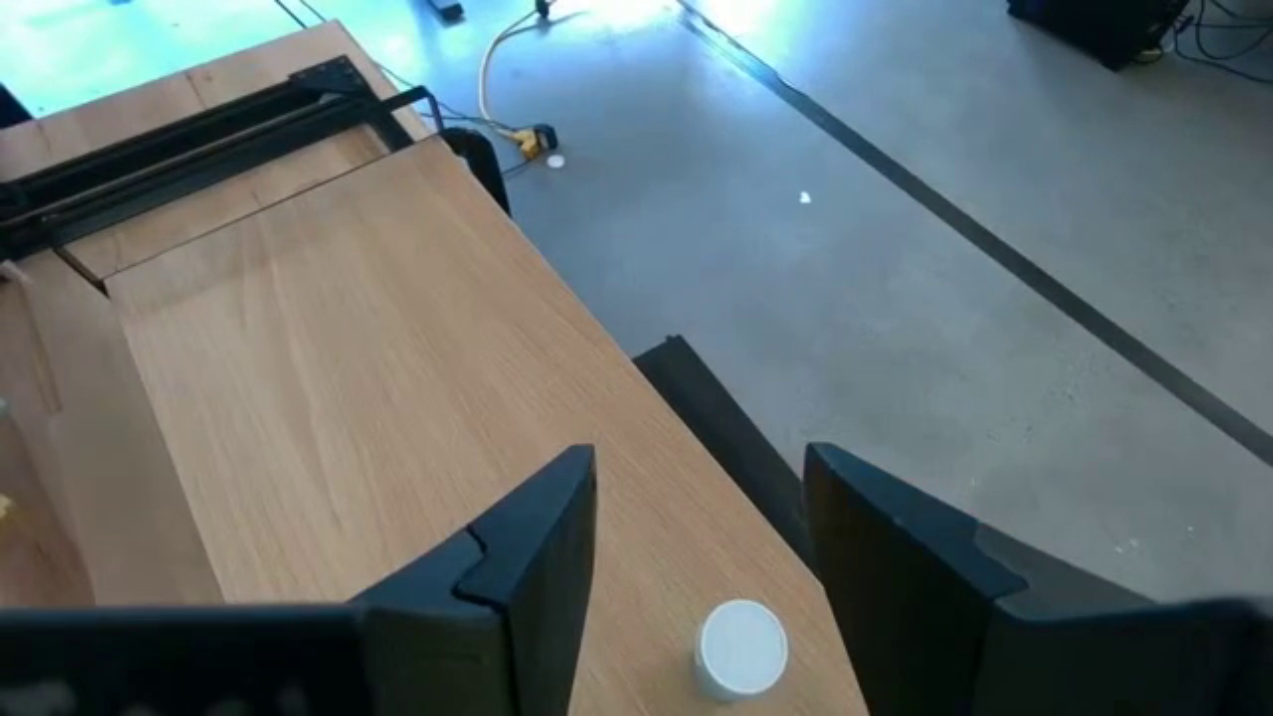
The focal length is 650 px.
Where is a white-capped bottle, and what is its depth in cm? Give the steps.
Position in the image: (742, 647)
Edge pixels: (695, 649), (788, 649)
Span in pixels = 788 − 695 = 93 px
Physical span ≈ 2.8 cm
Depth = focal length × physical span ÷ span in pixels = 650 × 2.8 ÷ 93 = 19.6 cm
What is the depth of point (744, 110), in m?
2.02
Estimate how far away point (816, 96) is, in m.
2.06
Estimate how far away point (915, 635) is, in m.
0.07
